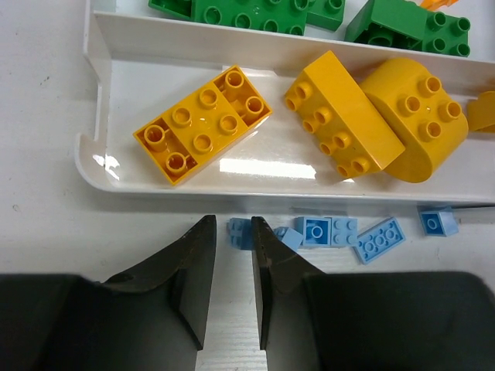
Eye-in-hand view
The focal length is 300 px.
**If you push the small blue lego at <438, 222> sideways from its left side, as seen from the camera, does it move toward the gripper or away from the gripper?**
Away from the gripper

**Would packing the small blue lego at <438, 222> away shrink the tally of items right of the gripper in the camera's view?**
Yes

